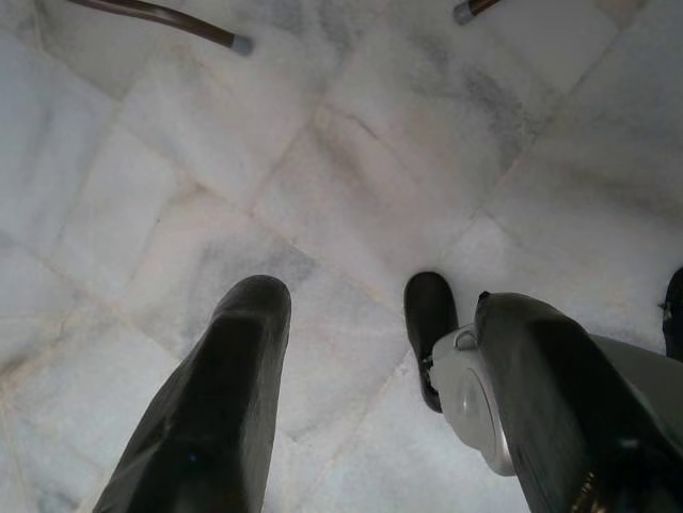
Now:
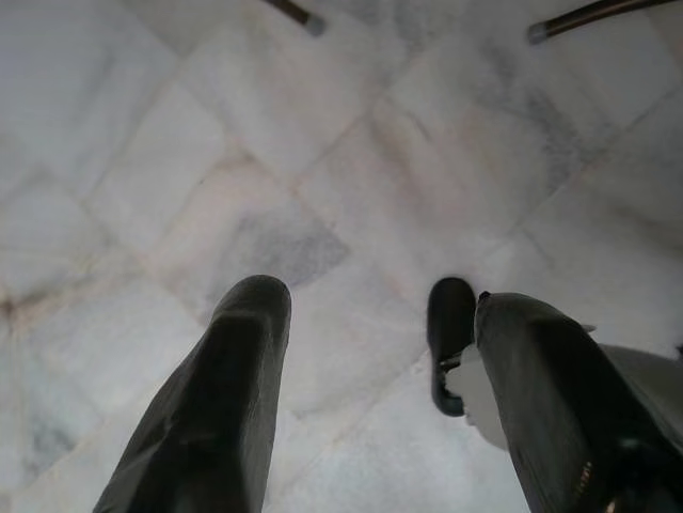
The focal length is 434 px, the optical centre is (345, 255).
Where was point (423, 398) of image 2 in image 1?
[413, 398]
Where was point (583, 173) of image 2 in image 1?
[534, 145]
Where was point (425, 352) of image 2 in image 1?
[408, 352]
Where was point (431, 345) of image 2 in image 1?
[413, 344]
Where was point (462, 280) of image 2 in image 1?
[434, 273]
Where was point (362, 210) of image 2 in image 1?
[320, 220]
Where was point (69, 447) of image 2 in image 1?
[74, 506]
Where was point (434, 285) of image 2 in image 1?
[407, 283]
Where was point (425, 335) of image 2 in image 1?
[405, 335]
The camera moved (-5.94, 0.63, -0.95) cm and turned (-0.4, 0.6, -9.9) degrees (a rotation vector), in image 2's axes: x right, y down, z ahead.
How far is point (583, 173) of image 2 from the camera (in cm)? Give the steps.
Same point in image 1: (534, 145)
Lens distortion: small
Without the rotation = (534, 145) rotated by (0.4, -0.6, 9.9) degrees = (545, 176)
Disparity in x = 545 − 583 = -38 px
Pixels from centre = 545 − 345 = 200 px
Depth = (focal length × move right − pixels from centre × move ahead) ÷ disparity = (434 × (-5.94) − 200 × (-0.95)) ÷ (-38) = (-2577.96 − (-190)) ÷ (-38) = -2387.96 ÷ (-38) = 62.8 cm
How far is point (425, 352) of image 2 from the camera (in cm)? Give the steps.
Same point in image 1: (408, 352)
Lens distortion: small
Without the rotation = (408, 352) rotated by (0.4, -0.6, 9.9) degrees = (386, 358)
Disparity in x = 386 − 425 = -39 px
Pixels from centre = 386 − 345 = 41 px
Depth = (focal length × move right − pixels from centre × move ahead) ÷ disparity = (434 × (-5.94) − 41 × (-0.95)) ÷ (-39) = (-2577.96 − (-38.95)) ÷ (-39) = -2539.01 ÷ (-39) = 65.1 cm
